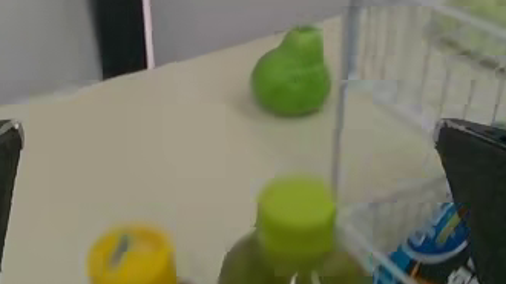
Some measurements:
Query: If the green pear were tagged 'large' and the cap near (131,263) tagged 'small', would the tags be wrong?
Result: No.
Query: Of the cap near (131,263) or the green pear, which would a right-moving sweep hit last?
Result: The green pear.
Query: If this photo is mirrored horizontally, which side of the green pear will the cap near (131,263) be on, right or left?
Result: Right.
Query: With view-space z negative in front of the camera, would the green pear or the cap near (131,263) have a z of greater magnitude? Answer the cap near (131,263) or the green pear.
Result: The green pear.
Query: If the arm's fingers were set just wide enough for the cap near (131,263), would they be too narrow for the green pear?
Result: Yes.
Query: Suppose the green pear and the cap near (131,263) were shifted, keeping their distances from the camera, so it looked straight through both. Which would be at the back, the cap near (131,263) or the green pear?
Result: The green pear.
